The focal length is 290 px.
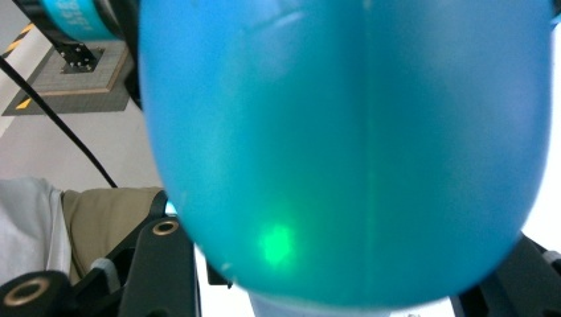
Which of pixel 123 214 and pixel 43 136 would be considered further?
pixel 43 136

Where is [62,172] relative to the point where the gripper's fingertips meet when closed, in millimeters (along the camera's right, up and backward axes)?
(-841, -43, -982)

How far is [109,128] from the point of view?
119.2 centimetres

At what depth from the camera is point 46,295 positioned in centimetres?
5.8

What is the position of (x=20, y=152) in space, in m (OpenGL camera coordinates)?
(-1.058, 0.027, -1.165)

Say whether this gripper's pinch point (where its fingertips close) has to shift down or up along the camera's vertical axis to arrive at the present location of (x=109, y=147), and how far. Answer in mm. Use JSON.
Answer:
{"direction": "up", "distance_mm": 56}

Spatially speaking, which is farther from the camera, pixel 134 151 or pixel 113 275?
pixel 134 151

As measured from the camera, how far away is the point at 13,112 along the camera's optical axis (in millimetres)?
1296

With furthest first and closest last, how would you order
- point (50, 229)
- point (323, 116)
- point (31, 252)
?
point (50, 229), point (31, 252), point (323, 116)

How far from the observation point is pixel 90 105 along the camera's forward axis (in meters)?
1.276

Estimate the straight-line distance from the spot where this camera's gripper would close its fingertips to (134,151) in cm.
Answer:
115.9

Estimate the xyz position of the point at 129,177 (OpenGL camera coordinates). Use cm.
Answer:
(-55.4, -6.8, -105.4)

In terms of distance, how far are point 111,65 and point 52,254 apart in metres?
1.299

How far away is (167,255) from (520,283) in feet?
0.257

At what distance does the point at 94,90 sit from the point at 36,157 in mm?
370

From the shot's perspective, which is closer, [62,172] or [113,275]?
[113,275]

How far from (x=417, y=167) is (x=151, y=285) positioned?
0.058 meters

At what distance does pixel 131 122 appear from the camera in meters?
1.200

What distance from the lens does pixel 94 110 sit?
1255mm

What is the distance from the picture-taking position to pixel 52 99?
1.310 meters

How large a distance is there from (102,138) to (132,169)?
23.7 centimetres

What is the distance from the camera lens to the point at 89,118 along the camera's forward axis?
1.231m

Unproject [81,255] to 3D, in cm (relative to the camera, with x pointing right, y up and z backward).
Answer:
(-24.1, -11.8, -34.7)

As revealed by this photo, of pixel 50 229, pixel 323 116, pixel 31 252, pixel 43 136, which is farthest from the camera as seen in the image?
pixel 43 136

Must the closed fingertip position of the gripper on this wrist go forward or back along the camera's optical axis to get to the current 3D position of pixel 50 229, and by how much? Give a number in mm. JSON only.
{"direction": "forward", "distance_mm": 218}

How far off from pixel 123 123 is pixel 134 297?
1314 mm

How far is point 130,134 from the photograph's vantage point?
1165mm
